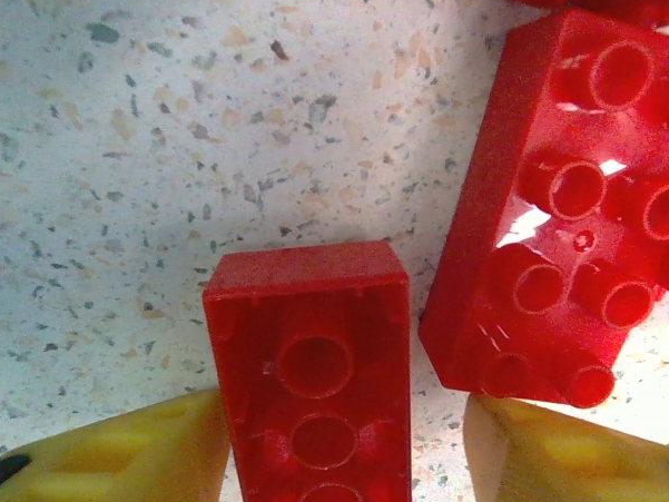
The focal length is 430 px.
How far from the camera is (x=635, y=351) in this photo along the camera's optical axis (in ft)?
0.33

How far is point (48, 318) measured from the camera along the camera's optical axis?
0.09m

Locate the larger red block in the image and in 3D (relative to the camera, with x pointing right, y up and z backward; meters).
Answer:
(563,212), at (0.036, 0.006, -0.067)

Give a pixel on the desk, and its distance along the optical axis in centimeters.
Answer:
(118, 155), 8.0 centimeters

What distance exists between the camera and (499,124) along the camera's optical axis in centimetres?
7.5

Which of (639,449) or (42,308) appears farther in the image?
(42,308)

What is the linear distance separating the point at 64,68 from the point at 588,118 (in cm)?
8.8

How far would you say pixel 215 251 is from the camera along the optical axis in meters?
0.09

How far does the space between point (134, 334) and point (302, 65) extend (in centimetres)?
6.4

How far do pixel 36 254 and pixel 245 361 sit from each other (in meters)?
0.05

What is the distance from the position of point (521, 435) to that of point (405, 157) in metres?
0.05

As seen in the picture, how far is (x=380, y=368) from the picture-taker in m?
0.07

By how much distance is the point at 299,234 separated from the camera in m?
0.09

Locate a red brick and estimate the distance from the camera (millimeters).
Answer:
(307, 368), 71 millimeters

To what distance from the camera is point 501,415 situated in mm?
76

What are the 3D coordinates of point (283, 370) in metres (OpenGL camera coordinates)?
(-0.008, -0.019, -0.068)

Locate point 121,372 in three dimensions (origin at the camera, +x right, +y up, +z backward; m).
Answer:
(-0.046, -0.027, -0.094)

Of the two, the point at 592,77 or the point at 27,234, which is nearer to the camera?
the point at 592,77

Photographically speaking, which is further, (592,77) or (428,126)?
(428,126)

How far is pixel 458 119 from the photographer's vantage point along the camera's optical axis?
8.2 centimetres
